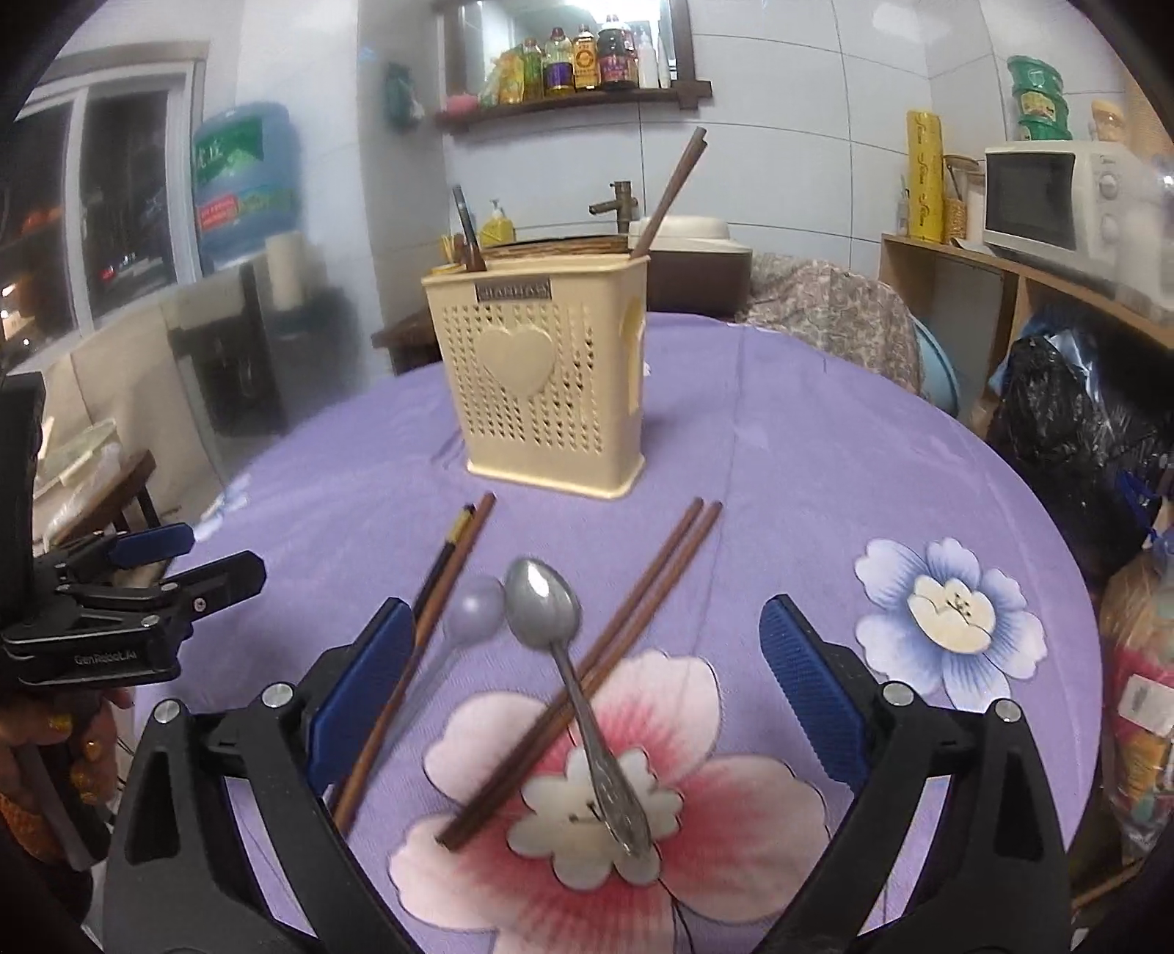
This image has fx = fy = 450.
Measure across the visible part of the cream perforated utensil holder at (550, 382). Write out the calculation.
True span ≈ 13.8 cm
Opposite edges: (448, 385), (644, 367)
Span in pixels = √((644 - 448)² + (385 - 367)²) = 197 px
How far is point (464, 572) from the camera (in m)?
0.26
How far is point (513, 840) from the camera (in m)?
0.13
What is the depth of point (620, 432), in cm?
28.6
